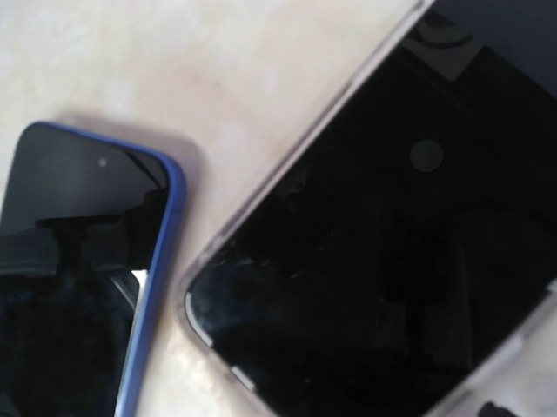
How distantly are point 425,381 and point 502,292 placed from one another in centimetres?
2.9

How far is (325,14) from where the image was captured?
0.123 meters

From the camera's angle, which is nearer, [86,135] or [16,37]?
[86,135]

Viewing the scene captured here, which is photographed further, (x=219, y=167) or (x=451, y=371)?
(x=219, y=167)

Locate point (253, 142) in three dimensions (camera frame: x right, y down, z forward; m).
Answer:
(-0.006, -0.019, 0.127)

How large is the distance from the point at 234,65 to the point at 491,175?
0.260 feet

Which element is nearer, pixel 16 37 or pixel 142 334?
pixel 142 334

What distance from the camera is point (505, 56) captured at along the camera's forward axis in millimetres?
103

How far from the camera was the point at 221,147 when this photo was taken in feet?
0.425

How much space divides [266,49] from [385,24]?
3.5 cm

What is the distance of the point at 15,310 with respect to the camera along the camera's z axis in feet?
0.464

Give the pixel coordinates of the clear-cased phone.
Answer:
[373, 261]

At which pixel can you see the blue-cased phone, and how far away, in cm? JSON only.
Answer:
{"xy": [79, 287], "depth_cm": 13.2}

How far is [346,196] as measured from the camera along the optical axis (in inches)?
4.41

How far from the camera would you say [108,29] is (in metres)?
0.146

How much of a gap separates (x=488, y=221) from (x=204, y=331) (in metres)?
0.082

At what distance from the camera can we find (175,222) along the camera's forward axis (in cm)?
12.6

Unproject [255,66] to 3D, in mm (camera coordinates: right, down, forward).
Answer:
(-6, -42, 128)

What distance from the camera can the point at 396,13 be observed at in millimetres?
116
